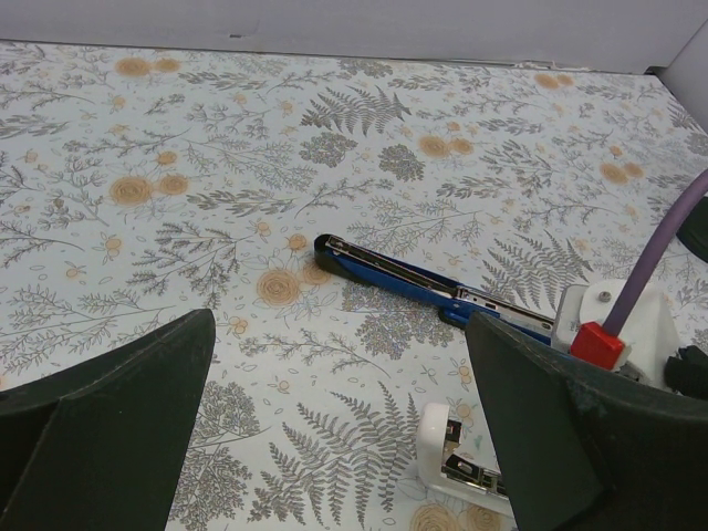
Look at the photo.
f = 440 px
farther of point (49, 83) and point (54, 309) - point (49, 83)
sensor-to-point (626, 112) distance - 689 millimetres
nearest to cam (point (379, 125)|point (649, 27)) - point (379, 125)
camera range to point (235, 73) - 560 millimetres
point (687, 324) observed depth - 474 millimetres
